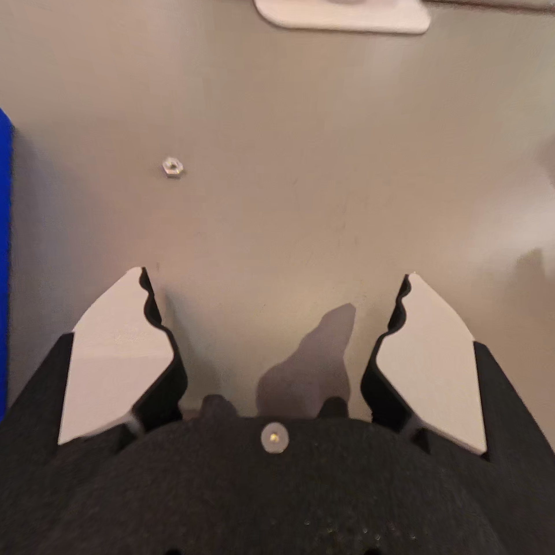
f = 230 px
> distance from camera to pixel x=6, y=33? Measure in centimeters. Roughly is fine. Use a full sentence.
Pixel x=6, y=33 is at a depth of 19 centimeters.
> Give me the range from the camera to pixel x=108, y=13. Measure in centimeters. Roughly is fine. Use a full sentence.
The distance from the camera to pixel x=108, y=13 is 22 centimeters.
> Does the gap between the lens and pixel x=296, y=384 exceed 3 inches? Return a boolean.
True
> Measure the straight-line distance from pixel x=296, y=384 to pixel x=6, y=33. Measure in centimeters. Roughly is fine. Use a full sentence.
The distance separating pixel x=296, y=384 and pixel x=6, y=33 is roughly 36 centimeters.
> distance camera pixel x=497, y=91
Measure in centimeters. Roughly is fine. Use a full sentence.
Seen from the camera, pixel x=497, y=91 lies at a depth of 28 centimeters.
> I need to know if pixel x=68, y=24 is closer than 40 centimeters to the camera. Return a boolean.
True
